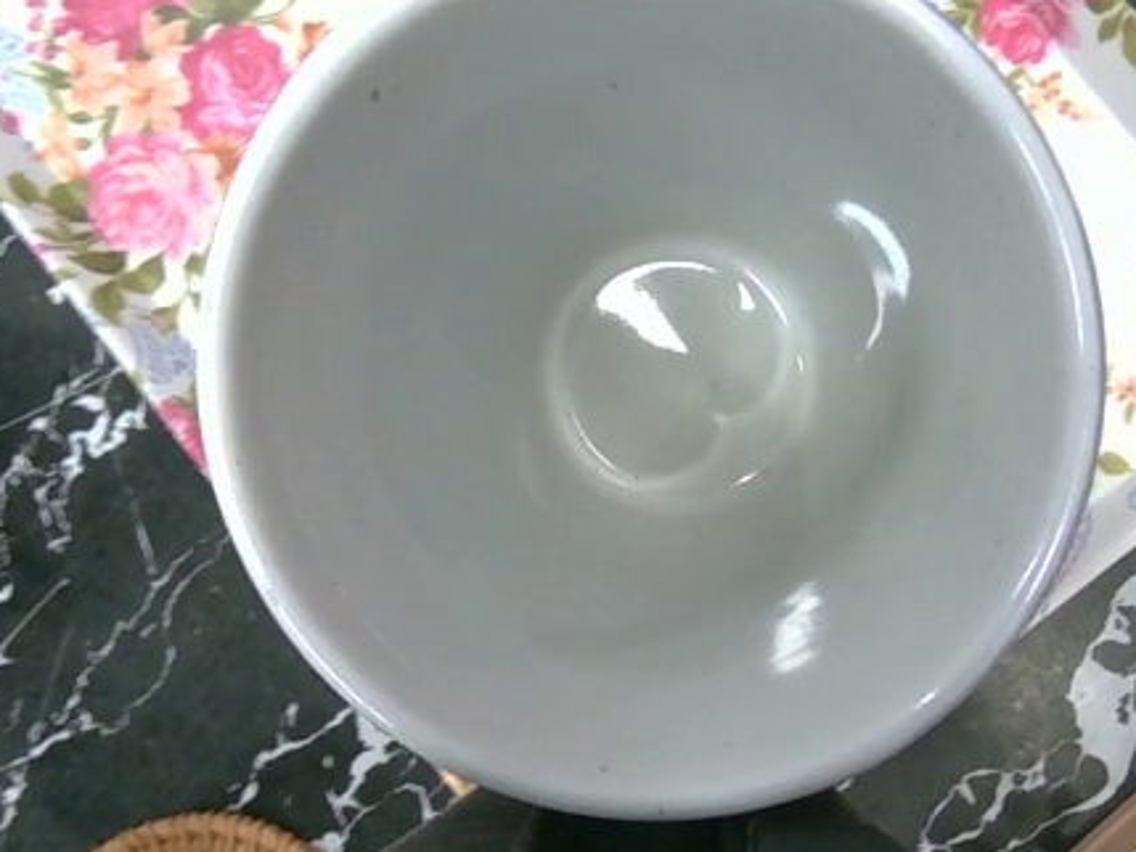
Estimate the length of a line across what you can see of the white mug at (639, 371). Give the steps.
True size ≈ 6.8 cm
Edge pixels: (202, 371), (1100, 371)
Size in pixels = 1100 − 202 = 898 px
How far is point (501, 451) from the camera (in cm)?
10.9
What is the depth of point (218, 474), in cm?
8.6
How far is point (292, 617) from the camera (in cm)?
8.8
